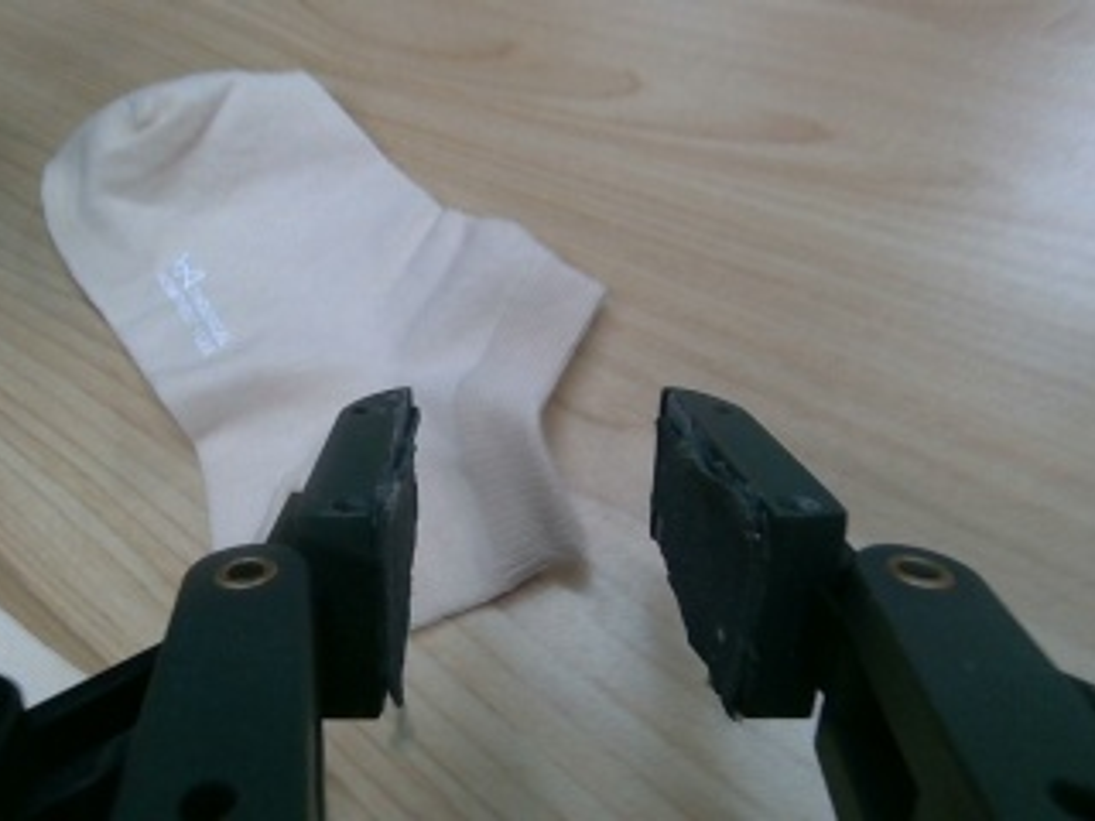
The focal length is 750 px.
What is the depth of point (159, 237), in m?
0.200
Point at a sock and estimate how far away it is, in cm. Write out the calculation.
Location: (295, 289)
Endpoints: (177, 416), (525, 234)
Size in pixels = sqrt((525 - 177)^2 + (416 - 234)^2) = 393 px
True size ≈ 9.1 cm
Depth = focal length * true size / size in pixels = 750 * 9.1 / 393 = 17.4 cm
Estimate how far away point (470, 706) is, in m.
0.125
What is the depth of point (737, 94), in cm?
18.9
